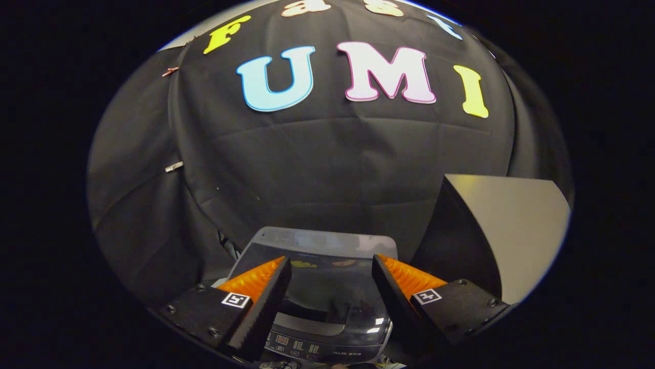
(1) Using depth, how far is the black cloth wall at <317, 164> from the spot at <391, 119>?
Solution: 33.7 centimeters
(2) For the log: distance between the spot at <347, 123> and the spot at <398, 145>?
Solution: 20.8 centimeters
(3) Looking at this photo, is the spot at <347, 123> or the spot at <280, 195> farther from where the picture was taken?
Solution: the spot at <280, 195>
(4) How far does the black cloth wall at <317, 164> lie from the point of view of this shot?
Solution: 63.0 centimeters
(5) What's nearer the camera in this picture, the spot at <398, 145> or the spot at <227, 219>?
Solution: the spot at <398, 145>
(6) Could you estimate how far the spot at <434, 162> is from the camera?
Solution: 58.4 centimeters
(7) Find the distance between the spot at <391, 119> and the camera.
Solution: 51.7 centimeters
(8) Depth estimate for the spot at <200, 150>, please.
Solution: 59.6 centimeters
